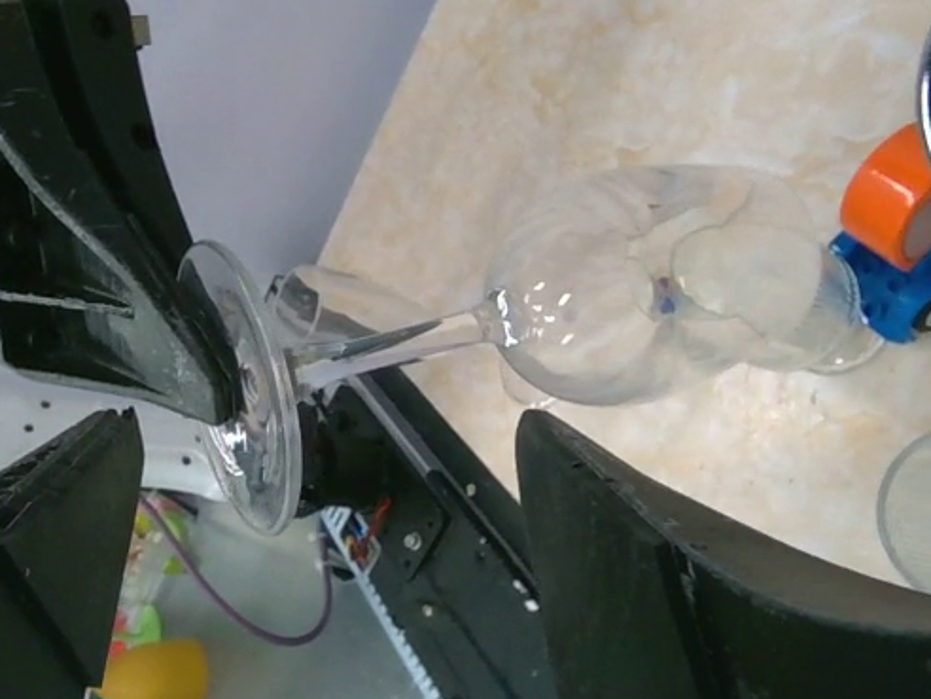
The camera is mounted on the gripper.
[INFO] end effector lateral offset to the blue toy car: 27 cm to the right.
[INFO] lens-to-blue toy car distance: 38 cm.
